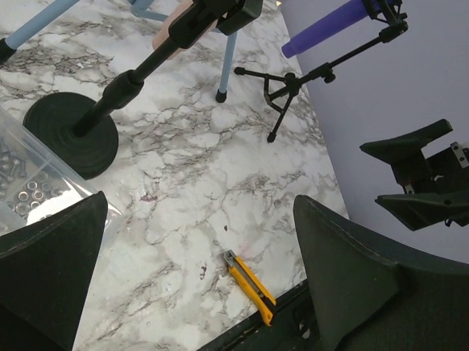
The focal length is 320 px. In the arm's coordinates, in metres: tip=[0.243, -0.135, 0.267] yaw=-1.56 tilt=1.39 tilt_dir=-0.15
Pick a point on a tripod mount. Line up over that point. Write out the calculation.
Tripod mount: pixel (76, 125)
Spot straight below the gripper: (42, 262)
Gap right in the image ≈ -0.005 m, after correcting for the viewing angle (in raw pixels, the point is right of the landing spot)
Gap up in the image ≈ 0.145 m
Image right, in the arm's axes = (cos(yaw), sin(yaw)) = (cos(-1.56), sin(-1.56)) = (0.011, -1.000)
Image up, in the arm's axes = (-sin(yaw), cos(yaw)) = (1.000, 0.011)
Move = gap right × image right + gap up × image up = -0.005 × (0.011, -1.000) + 0.145 × (1.000, 0.011) = (0.145, 0.007) m
New position = tip + move = (0.243, -0.135) + (0.145, 0.007) = (0.388, -0.128) m
Distance to move = √(0.145² + 0.007²) = 0.145 m
Lined up already (within 0.02 m)? 0.145 ≥ 0.02, so no
